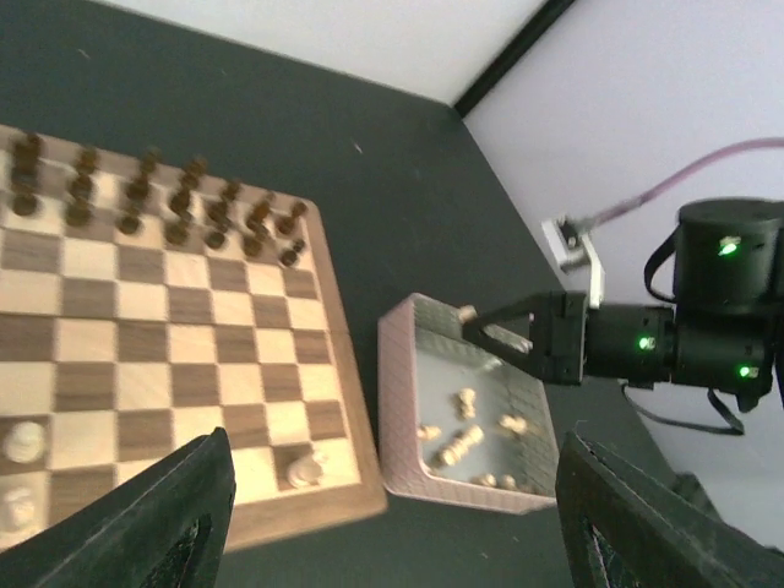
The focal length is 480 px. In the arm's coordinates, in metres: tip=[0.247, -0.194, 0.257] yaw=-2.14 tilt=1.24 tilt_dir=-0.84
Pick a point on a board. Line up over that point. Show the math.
Board: pixel (184, 319)
Where the gripper would land: below the picture
Offset right in the picture ~ -0.019 m
Offset up in the picture ~ 0.161 m
Picture right, in the arm's axes = (cos(yaw), sin(yaw)) = (cos(-2.14), sin(-2.14)) = (-0.539, -0.842)
Picture up, in the arm's axes = (-sin(yaw), cos(yaw)) = (0.842, -0.539)
Move = offset right * picture right + offset up * picture up = -0.019 * (-0.539, -0.842) + 0.161 * (0.842, -0.539) = (0.146, -0.071) m
Goal = tip + move = (0.247, -0.194) + (0.146, -0.071) = (0.393, -0.265) m
Length of the move = sqrt(0.146**2 + (-0.071)**2) = 0.162 m
Lined up before moving (within 0.02 m)? 0.162 >= 0.02, so no
